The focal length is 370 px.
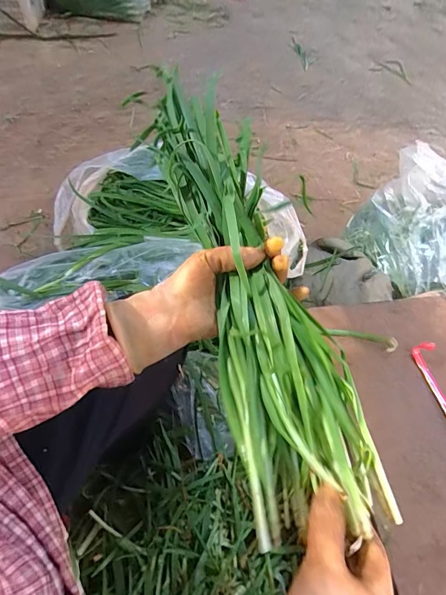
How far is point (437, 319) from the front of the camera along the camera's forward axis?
1.839ft

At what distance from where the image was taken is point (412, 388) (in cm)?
48.8

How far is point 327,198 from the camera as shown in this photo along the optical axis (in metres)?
1.273

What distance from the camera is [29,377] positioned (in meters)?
0.305

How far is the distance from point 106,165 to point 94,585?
0.841 m

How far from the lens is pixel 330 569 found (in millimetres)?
249

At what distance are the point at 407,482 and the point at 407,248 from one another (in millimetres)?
596

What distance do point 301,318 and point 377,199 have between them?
86.8cm

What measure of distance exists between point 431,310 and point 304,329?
361mm

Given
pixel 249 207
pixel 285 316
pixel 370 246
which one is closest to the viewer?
pixel 285 316

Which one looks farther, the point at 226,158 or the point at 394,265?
the point at 394,265

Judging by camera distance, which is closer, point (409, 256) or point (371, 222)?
point (409, 256)

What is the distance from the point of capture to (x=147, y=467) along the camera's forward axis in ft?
1.808

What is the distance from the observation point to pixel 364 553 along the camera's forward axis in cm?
27.6

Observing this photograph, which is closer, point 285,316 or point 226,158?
point 285,316

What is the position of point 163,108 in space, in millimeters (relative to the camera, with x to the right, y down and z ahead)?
(-69, -217, 424)

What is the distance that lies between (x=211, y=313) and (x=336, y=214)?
40.41 inches

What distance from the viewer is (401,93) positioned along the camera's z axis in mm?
1711

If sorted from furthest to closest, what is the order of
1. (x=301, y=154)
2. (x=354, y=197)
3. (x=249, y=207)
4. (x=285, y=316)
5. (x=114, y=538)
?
(x=301, y=154) → (x=354, y=197) → (x=114, y=538) → (x=249, y=207) → (x=285, y=316)

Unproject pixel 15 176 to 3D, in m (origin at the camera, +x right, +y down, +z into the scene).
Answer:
(-0.671, -0.390, 1.192)

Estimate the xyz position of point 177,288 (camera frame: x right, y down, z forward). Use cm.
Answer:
(-4.2, -0.9, 34.2)

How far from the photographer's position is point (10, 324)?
0.309 metres

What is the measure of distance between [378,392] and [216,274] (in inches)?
11.31
